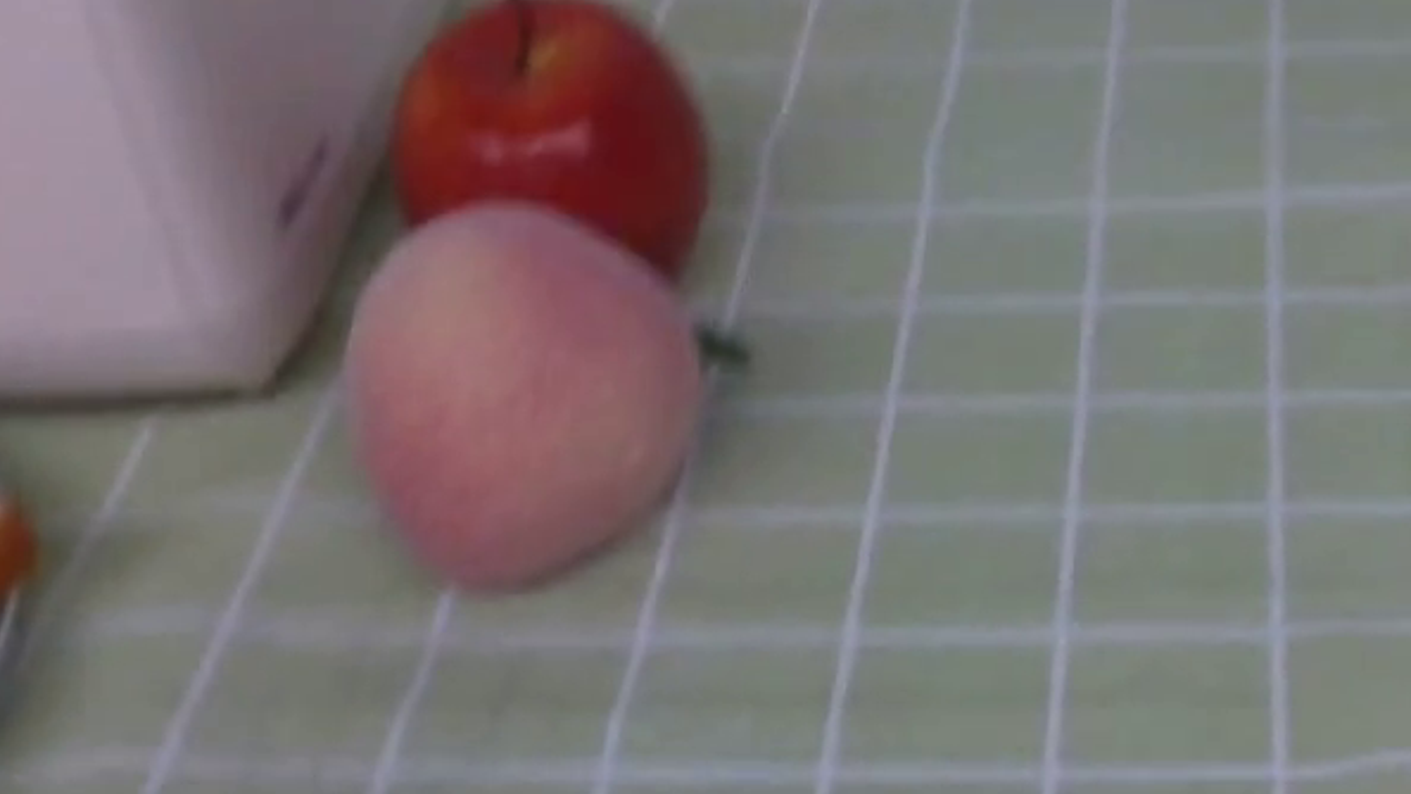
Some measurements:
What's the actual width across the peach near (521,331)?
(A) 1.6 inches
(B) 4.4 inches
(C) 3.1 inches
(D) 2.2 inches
C
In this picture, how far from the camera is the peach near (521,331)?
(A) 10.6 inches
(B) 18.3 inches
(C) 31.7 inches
B
